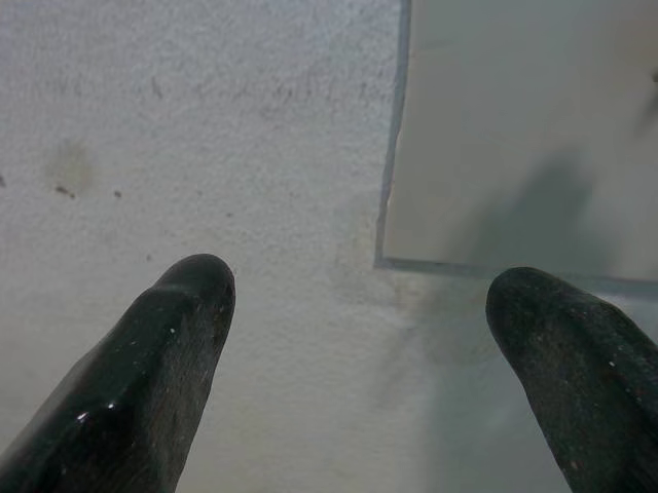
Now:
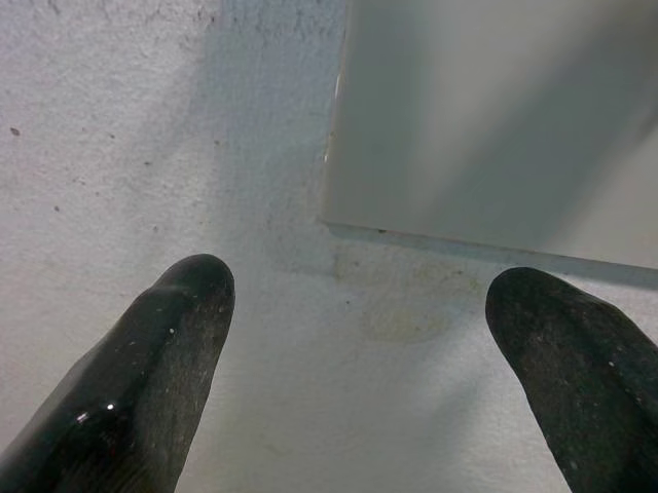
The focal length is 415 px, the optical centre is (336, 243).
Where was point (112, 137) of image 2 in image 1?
[200, 194]
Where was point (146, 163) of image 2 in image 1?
[228, 215]
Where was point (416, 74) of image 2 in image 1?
[466, 128]
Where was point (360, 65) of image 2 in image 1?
[416, 123]
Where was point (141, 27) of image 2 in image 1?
[228, 103]
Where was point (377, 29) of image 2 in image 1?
[431, 93]
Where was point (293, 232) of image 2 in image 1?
[358, 268]
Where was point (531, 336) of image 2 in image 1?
on the gripper
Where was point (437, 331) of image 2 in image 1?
[492, 352]
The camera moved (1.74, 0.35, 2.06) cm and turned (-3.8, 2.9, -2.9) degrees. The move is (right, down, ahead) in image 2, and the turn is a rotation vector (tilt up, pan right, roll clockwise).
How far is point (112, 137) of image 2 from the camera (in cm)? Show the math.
Match in image 1: (200, 194)
Lens distortion: small
Corrected for the turn = (200, 194) rotated by (3.8, -2.9, 2.9) degrees = (178, 157)
Parallax in x = 178 - 112 = 66 px
Pixels from centre = 178 - 336 = -158 px
Depth = (focal length × move right - pixels from centre × move ahead) / parallax = (415 × 1.74 - (-158) × 2.06) / 66 = (722.1 - (-325.48)) / 66 = 1047.58 / 66 = 15.9 cm
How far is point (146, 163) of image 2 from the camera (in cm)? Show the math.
Match in image 1: (228, 215)
Lens distortion: small
Corrected for the turn = (228, 215) rotated by (3.8, -2.9, 2.9) degrees = (207, 180)
Parallax in x = 207 - 146 = 61 px
Pixels from centre = 207 - 336 = -129 px
Depth = (focal length × move right - pixels from centre × move ahead) / parallax = (415 × 1.74 - (-129) × 2.06) / 61 = (722.1 - (-265.74)) / 61 = 987.84 / 61 = 16.2 cm
